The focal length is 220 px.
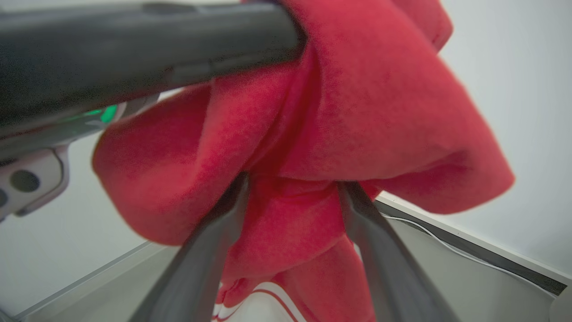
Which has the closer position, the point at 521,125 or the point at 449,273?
the point at 521,125

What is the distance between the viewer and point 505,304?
474 mm

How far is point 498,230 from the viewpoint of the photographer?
0.510m

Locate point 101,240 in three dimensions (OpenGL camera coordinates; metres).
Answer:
(-0.437, -0.192, -0.510)

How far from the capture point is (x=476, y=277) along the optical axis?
534mm

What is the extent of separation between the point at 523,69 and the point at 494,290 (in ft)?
1.638

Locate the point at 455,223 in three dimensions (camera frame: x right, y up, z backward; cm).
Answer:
(45.0, -17.0, -57.6)

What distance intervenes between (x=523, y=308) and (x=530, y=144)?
1.220ft

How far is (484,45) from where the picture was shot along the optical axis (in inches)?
16.61

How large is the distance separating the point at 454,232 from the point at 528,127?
0.312m

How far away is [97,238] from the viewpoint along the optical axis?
50.2cm

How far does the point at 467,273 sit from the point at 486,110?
40.0 centimetres

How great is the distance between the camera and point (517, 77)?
403 mm

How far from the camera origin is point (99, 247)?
51.1cm

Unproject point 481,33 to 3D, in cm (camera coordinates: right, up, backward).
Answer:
(38.7, 24.9, -41.8)

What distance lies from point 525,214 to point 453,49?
39.2cm

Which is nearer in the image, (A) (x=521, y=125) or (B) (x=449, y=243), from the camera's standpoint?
(A) (x=521, y=125)

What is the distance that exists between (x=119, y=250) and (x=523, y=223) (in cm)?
95.4

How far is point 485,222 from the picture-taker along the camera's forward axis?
523 mm

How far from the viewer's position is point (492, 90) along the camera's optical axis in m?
0.437
